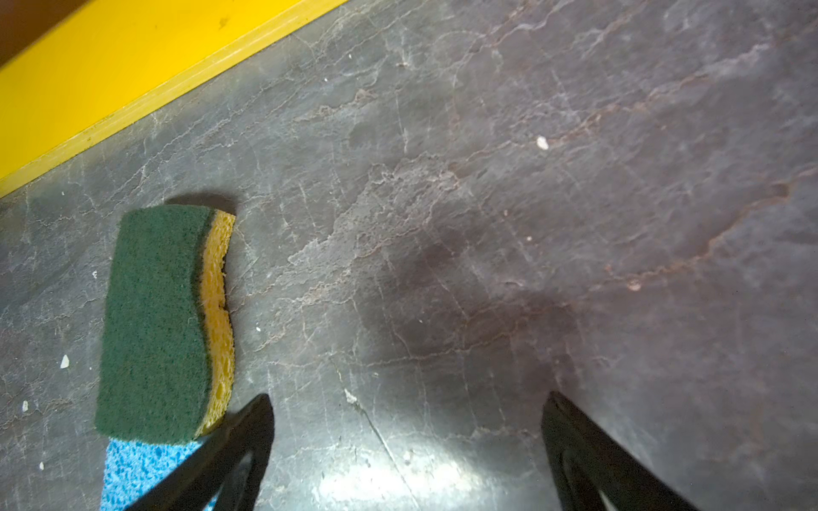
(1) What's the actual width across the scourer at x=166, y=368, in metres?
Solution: 0.067 metres.
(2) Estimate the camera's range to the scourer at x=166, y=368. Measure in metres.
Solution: 0.141 metres.
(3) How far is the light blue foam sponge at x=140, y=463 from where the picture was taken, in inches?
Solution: 5.8 inches.
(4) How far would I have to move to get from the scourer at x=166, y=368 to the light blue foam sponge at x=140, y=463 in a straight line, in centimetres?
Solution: 5.2 centimetres.
